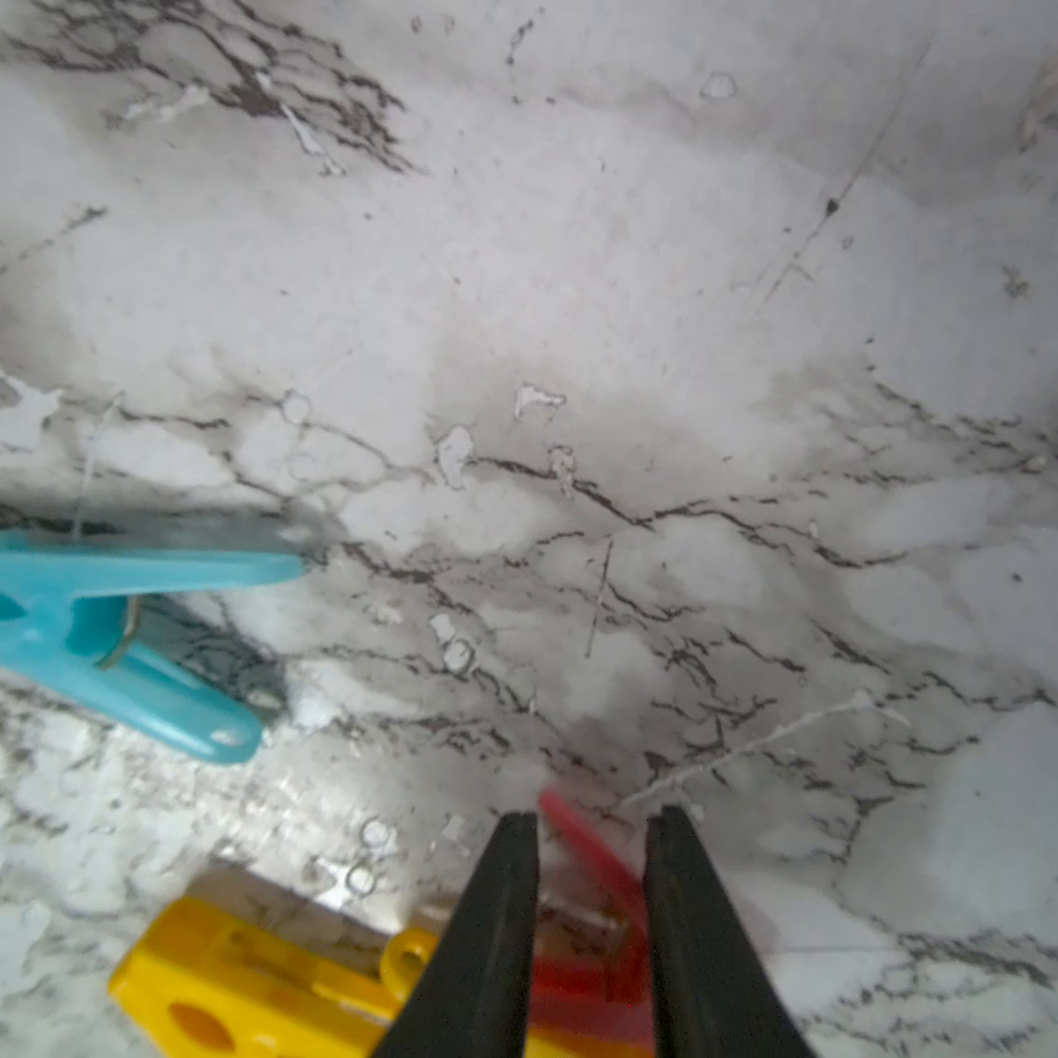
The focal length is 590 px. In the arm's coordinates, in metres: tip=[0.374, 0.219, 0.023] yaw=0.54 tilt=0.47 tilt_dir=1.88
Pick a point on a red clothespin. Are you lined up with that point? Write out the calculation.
Red clothespin: at (592, 861)
Going straight down, the gripper lands at: (587, 816)
Error right in the image ≈ 0.000 m
Error up in the image ≈ -0.007 m
Image right, in the arm's axes = (cos(yaw), sin(yaw)) = (cos(0.54), sin(0.54)) = (0.858, 0.514)
Image up, in the arm's axes = (-sin(yaw), cos(yaw)) = (-0.514, 0.858)
Move = error right * image right + error up * image up = 0.000 * (0.858, 0.514) + (-0.007) * (-0.514, 0.858) = (0.004, -0.006) m
Target = tip + move = (0.374, 0.219) + (0.004, -0.006) = (0.378, 0.213) m
Distance to move = sqrt(0.004^2 + (-0.006)^2) = 0.007 m
Lined up (within 0.02 m)? 0.007 < 0.02, so yes
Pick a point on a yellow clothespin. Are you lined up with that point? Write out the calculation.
Yellow clothespin: at (244, 988)
Going straight down, the gripper lands at: (587, 816)
Error right in the image ≈ -0.054 m
Error up in the image ≈ -0.019 m
Image right, in the arm's axes = (cos(yaw), sin(yaw)) = (cos(0.54), sin(0.54)) = (0.858, 0.514)
Image up, in the arm's axes = (-sin(yaw), cos(yaw)) = (-0.514, 0.858)
Move = error right * image right + error up * image up = -0.054 * (0.858, 0.514) + (-0.019) * (-0.514, 0.858) = (-0.037, -0.044) m
Target = tip + move = (0.374, 0.219) + (-0.037, -0.044) = (0.337, 0.175) m
Distance to move = sqrt((-0.037)^2 + (-0.044)^2) = 0.057 m
Lined up (within 0.02 m)? 0.057 >= 0.02, so no
